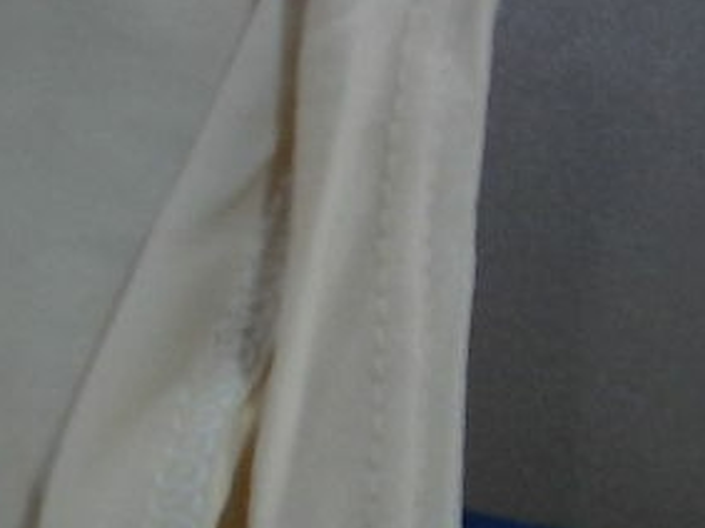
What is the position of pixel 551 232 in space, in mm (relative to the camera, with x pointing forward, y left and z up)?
(171, -28, 4)

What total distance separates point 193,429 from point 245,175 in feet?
0.110

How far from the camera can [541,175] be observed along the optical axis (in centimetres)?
17.2

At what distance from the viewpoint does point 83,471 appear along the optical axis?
0.141 metres

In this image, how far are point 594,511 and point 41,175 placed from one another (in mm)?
89

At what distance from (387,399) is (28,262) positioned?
0.162 feet

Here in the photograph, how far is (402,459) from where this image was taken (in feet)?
0.475

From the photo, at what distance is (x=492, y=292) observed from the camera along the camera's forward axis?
0.551 ft

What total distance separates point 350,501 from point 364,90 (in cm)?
5.2

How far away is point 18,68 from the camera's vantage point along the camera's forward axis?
148mm

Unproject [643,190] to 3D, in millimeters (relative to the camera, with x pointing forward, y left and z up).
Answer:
(174, -42, 11)

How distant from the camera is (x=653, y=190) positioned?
174 millimetres

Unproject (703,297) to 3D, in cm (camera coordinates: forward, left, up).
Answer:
(17.3, -5.0, -0.5)

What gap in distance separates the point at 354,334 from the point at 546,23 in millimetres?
59

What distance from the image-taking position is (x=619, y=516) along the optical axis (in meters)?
0.167

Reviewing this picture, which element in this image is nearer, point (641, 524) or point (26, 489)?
point (26, 489)

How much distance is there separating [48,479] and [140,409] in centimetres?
1.5

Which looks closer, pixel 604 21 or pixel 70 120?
pixel 70 120

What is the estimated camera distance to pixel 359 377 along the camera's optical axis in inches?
5.75

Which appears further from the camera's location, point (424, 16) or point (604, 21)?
point (604, 21)

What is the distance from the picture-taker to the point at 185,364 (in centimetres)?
14.5
